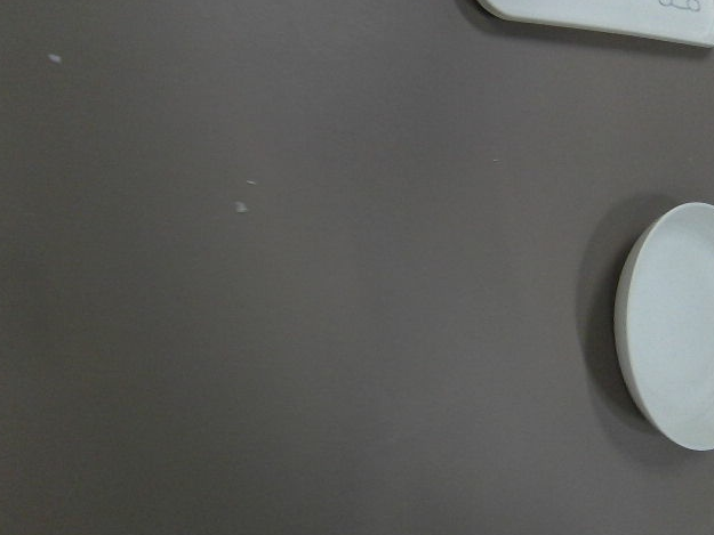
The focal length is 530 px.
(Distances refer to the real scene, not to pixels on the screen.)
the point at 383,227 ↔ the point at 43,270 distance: 182 mm
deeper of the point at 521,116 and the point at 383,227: the point at 521,116
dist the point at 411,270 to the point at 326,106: 112 mm
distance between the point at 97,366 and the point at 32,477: 56 mm
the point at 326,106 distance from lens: 312 mm
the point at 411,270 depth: 334 mm
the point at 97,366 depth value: 254 mm
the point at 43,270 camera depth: 246 mm
